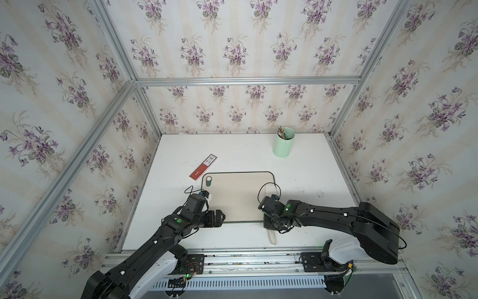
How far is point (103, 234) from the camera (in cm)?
76.9
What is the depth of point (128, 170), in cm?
94.9
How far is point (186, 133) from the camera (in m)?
1.263
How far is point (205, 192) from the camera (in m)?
0.783
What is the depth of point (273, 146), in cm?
115.4
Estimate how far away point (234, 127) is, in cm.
123.7
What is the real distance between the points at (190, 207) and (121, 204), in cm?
46.3
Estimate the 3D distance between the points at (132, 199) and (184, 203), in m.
0.485
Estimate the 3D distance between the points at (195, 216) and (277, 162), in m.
0.600
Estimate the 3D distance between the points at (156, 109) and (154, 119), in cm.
6.9
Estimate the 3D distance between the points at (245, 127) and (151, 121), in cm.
60.0
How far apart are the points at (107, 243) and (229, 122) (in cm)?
88.2
